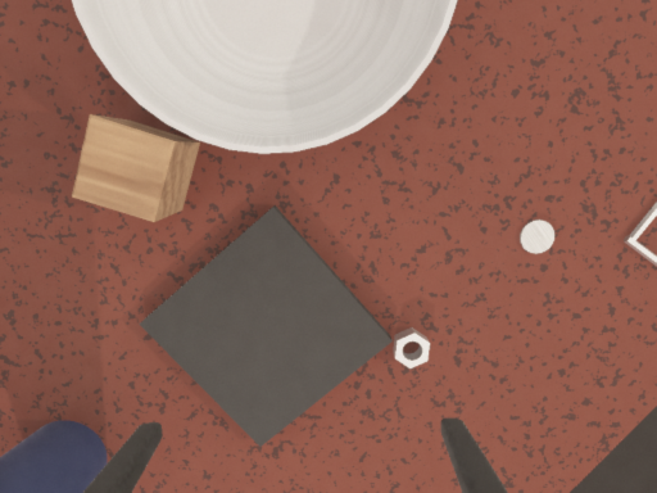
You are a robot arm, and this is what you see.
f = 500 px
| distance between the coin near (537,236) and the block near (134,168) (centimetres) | 22.2 |
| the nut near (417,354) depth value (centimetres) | 29.9 |
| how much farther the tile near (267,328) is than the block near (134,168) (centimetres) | 5.9 |
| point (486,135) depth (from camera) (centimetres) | 28.0 |
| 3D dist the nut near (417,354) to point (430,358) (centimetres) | 1.2 |
